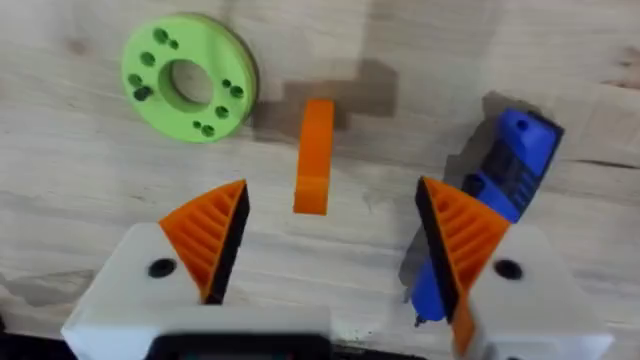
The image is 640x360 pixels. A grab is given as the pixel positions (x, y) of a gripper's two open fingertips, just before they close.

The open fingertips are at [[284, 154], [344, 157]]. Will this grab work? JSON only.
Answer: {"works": true}

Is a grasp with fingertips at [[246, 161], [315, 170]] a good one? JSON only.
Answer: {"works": false, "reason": "finger_hits_object"}

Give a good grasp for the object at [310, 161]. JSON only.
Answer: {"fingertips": [[281, 157], [347, 159]]}

